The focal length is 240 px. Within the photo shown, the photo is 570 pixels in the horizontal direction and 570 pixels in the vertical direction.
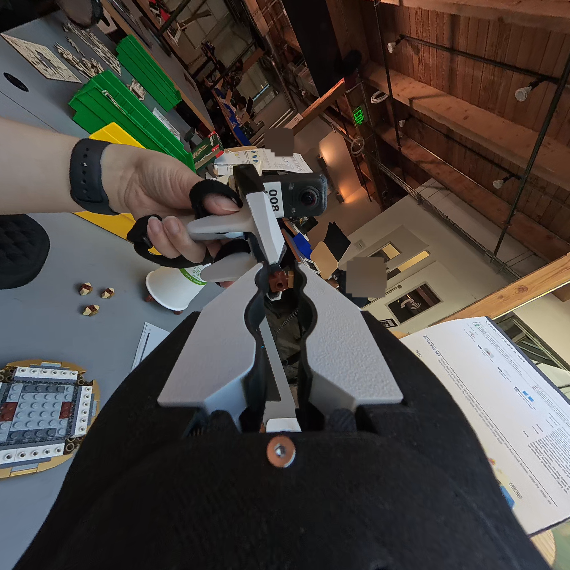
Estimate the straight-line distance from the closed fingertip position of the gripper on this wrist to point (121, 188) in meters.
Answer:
0.156

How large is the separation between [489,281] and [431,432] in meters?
5.095

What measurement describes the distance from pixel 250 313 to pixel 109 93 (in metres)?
0.935

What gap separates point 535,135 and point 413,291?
2.577 m

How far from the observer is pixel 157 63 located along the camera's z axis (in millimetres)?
1306

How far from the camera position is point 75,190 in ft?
0.642

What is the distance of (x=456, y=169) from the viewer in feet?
13.941

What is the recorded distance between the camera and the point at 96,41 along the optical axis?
1.012 metres

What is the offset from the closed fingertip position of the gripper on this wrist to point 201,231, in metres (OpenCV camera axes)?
(-0.054, -0.022, 0.006)

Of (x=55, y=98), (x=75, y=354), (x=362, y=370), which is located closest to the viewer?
(x=362, y=370)

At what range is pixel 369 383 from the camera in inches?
2.68

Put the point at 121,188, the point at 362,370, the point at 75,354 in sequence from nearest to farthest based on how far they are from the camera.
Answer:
the point at 362,370
the point at 121,188
the point at 75,354

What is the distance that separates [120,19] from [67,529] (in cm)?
189.3

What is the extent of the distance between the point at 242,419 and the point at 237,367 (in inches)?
15.79

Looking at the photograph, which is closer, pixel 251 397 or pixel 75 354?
pixel 251 397

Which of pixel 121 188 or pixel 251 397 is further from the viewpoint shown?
pixel 121 188

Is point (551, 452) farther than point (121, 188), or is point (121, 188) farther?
point (551, 452)

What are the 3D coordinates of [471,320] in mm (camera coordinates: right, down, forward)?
(404, 77, 518)

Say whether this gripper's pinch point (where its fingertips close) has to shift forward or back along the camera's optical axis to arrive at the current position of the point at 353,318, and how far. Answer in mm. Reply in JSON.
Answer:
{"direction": "back", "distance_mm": 62}

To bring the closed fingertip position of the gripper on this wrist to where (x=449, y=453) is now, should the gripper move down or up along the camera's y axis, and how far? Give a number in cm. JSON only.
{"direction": "down", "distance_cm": 5.1}

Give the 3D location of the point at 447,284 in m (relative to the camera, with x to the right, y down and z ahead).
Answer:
(2.877, -0.003, 4.225)

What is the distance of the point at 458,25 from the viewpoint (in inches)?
106.05

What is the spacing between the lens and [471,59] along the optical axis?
9.215 ft

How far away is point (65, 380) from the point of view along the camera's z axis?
0.251 meters

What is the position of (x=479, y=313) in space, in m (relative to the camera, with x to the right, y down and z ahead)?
(1.860, 0.269, 2.293)

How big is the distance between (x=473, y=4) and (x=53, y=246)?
3691mm

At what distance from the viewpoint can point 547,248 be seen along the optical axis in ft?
10.582
